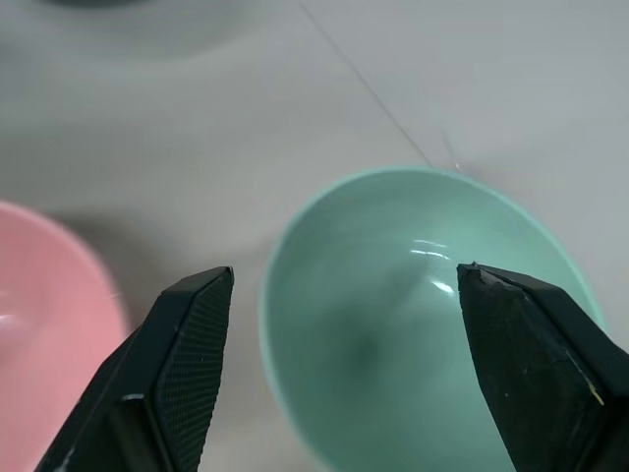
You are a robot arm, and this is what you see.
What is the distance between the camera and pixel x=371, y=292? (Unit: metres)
0.172
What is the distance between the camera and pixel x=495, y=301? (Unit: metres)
0.080
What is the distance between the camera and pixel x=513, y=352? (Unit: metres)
0.073
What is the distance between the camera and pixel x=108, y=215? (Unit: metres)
0.198
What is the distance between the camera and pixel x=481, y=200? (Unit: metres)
0.169
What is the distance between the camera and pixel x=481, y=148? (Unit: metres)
0.272
